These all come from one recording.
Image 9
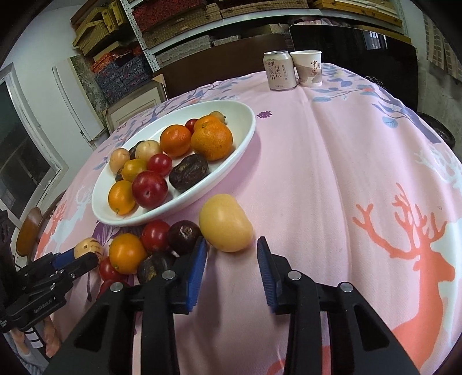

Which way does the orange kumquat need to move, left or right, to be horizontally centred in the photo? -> Right
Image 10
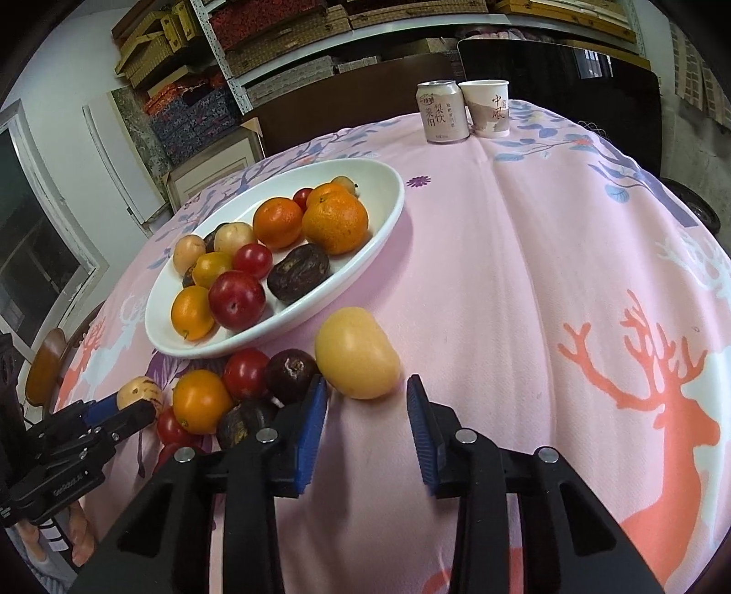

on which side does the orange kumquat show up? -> Left
